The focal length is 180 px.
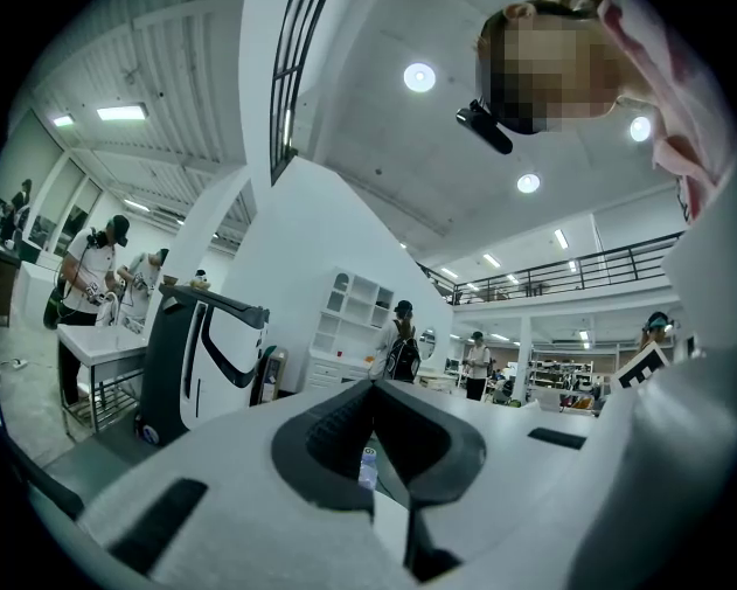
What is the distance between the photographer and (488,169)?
142.98 inches

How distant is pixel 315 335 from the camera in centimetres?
205.9

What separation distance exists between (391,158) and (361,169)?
1084 mm

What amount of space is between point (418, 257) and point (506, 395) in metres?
6.202

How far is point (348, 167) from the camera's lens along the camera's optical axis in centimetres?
491.0

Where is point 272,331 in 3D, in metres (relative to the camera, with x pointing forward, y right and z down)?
(1.995, -1.183, 0.450)

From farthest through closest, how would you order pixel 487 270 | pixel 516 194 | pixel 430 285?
pixel 487 270
pixel 516 194
pixel 430 285

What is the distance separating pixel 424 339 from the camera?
2.944m

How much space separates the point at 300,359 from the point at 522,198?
6890mm

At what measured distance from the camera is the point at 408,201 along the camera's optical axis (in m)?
5.678

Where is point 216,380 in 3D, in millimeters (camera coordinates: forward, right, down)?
(717, -817, 462)

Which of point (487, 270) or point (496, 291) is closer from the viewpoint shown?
point (496, 291)

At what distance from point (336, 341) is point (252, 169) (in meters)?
2.258

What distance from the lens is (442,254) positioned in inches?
273.77

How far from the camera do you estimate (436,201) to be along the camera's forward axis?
530.5 centimetres

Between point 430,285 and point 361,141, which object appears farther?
point 361,141

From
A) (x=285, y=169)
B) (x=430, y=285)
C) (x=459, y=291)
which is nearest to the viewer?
(x=285, y=169)

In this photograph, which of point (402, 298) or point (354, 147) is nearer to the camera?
point (402, 298)

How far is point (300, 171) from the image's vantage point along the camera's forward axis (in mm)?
2413

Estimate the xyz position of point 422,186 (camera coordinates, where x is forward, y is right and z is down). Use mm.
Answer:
(4938, 1711, -3472)

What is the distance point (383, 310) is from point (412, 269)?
1.033 m

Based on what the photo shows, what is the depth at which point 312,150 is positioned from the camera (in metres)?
3.404

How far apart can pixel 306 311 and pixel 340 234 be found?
123.4cm
